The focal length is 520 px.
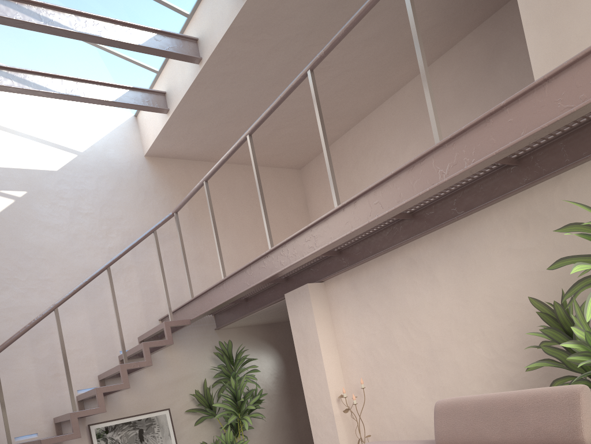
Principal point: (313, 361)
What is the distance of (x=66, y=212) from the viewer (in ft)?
19.0

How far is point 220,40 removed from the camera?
15.1ft

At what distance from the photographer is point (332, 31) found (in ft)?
15.7

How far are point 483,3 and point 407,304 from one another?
3102mm

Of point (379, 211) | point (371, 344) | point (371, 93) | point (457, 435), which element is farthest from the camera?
point (371, 93)

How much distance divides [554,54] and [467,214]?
3.15 ft

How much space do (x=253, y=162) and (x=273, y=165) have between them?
11.5 ft

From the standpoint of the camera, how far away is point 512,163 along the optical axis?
305 cm

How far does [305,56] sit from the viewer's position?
5084 mm

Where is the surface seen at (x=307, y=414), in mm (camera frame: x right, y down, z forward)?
(-82, 721, 7241)

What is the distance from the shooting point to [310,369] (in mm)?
4815

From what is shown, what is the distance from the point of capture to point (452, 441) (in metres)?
2.59

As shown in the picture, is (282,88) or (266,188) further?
(266,188)

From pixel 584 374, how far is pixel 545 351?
1.01ft

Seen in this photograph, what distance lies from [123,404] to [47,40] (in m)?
3.81

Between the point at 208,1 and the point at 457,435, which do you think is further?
the point at 208,1

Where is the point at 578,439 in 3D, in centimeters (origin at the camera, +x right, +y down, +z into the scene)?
(105, 31, 208)

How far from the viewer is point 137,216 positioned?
20.5ft

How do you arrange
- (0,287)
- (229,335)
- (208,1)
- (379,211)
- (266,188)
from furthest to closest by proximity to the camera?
(266,188)
(229,335)
(0,287)
(208,1)
(379,211)

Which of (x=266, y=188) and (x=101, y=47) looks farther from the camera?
(x=266, y=188)

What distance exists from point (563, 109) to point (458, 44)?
390 cm

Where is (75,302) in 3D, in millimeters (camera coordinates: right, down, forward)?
(-2602, -648, 5723)

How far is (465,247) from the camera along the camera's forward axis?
3.49 meters
